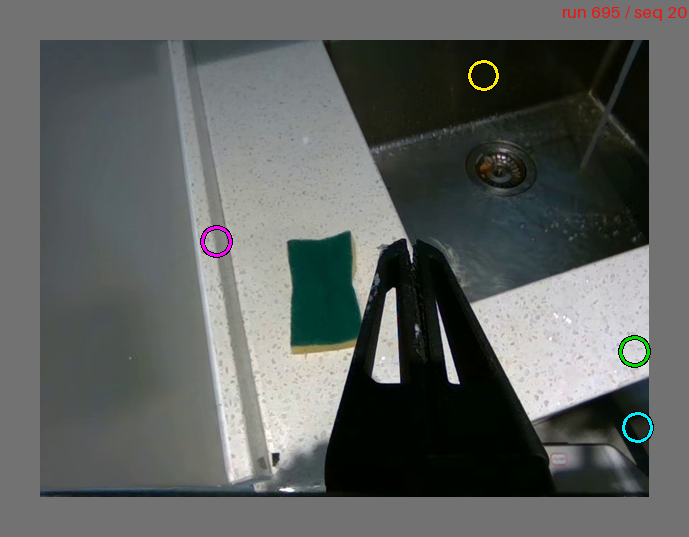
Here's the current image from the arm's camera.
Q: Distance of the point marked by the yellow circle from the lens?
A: Close to 0.652 metres.
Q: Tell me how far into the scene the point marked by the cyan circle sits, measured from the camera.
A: It's about 0.935 metres away.
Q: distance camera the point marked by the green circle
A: I'd estimate 0.304 metres.
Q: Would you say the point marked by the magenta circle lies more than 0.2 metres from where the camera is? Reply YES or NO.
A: YES
